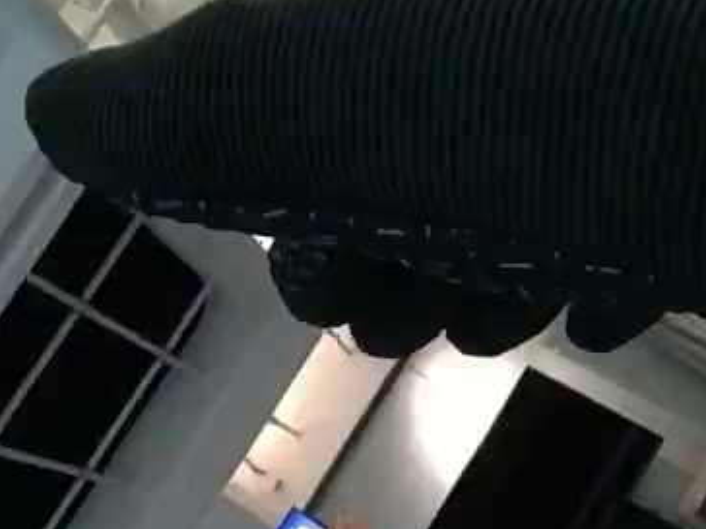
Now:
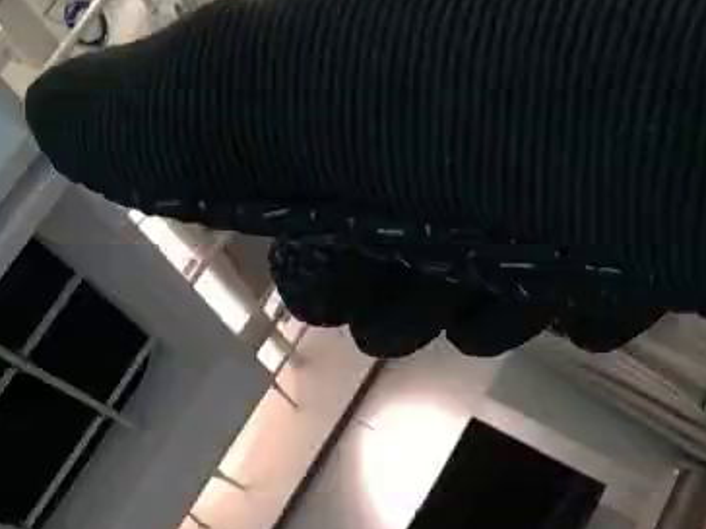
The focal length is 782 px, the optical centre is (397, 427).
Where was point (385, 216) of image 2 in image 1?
on the gripper
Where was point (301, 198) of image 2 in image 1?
on the gripper
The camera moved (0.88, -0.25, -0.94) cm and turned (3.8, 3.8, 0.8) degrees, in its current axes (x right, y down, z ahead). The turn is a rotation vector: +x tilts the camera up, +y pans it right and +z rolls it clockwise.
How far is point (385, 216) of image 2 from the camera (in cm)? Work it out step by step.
Same point in image 1: it moves with the camera, so can't triangulate
Estimated depth: about 7.8 cm
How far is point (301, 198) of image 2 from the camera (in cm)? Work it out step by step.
Same point in image 1: it moves with the camera, so can't triangulate
Estimated depth: about 8.2 cm
